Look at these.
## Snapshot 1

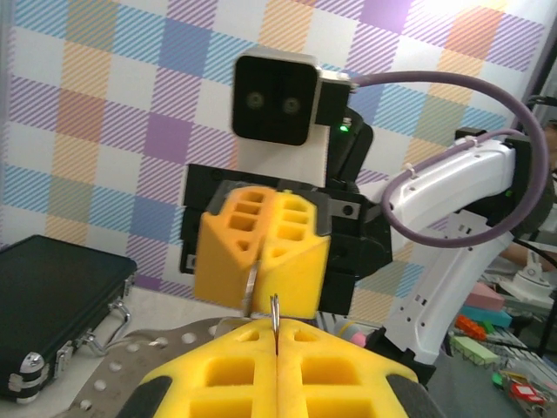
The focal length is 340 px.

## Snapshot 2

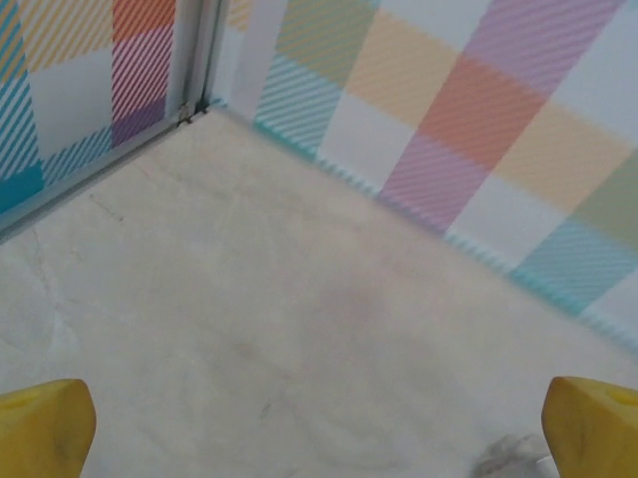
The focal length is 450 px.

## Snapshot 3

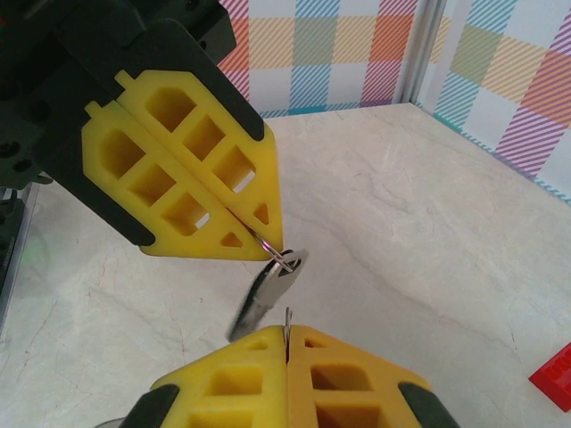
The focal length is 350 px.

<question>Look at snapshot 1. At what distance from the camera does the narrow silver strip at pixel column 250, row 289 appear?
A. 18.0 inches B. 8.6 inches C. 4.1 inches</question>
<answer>C</answer>
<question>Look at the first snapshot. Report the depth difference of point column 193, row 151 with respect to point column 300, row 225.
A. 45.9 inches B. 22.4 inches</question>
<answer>B</answer>
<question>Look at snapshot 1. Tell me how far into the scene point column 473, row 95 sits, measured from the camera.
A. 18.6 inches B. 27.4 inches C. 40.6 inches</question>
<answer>B</answer>
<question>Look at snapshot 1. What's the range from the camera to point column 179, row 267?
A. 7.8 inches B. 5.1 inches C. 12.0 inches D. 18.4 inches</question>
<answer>A</answer>
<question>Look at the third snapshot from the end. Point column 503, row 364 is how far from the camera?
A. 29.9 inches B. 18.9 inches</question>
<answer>A</answer>
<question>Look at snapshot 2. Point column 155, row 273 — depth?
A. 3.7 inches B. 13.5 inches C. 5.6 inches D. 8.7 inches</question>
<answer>B</answer>
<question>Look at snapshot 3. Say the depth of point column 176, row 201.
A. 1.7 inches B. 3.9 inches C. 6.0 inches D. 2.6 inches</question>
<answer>B</answer>
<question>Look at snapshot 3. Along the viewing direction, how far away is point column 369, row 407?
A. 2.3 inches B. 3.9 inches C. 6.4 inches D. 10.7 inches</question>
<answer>A</answer>
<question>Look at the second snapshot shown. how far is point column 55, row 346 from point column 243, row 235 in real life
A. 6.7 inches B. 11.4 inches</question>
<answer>A</answer>
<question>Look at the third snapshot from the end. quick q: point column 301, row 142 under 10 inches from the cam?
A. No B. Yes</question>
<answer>B</answer>
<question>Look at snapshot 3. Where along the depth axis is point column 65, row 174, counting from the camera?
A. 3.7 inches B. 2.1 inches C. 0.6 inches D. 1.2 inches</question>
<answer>A</answer>
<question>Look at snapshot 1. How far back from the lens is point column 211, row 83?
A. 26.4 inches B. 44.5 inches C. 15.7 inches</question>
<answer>A</answer>
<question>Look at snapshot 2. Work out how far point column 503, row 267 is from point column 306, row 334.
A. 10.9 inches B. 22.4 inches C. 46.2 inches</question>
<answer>A</answer>
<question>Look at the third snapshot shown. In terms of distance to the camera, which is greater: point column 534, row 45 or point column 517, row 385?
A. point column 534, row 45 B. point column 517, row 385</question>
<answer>A</answer>
